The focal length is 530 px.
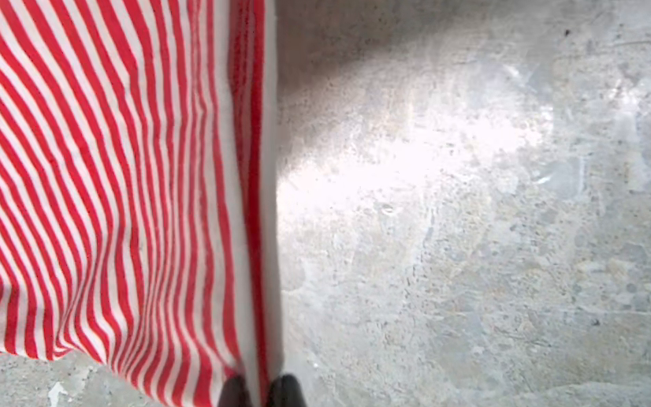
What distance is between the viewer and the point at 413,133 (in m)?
0.15

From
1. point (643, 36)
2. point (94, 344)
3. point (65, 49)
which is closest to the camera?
point (643, 36)

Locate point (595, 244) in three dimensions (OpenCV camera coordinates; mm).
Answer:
(70, 8, 158)

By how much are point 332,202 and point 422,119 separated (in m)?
0.04

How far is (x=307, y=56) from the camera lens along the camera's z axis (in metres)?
0.14

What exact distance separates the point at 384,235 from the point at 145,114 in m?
0.08

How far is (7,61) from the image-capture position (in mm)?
158

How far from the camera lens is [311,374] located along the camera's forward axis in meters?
0.20

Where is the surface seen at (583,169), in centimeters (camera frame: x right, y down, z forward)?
(6.4, -1.0, 14.8)

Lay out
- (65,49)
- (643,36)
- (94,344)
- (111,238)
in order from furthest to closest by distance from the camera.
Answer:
(94,344), (111,238), (65,49), (643,36)

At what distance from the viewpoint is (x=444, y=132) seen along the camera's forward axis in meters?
0.15

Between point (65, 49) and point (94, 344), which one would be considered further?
point (94, 344)

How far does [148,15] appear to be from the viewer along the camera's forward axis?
143 mm

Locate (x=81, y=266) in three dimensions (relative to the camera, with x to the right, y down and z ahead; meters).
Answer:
(-0.094, 0.022, 0.199)

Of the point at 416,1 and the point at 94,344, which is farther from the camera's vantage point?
the point at 94,344

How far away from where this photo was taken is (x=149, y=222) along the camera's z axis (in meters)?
0.17

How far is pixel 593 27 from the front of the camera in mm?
129

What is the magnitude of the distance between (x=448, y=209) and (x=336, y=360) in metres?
0.07

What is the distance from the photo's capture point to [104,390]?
23.7 cm

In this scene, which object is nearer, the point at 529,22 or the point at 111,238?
the point at 529,22

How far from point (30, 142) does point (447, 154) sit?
0.14 metres

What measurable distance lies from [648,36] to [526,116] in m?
0.03

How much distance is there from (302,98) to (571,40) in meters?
0.07
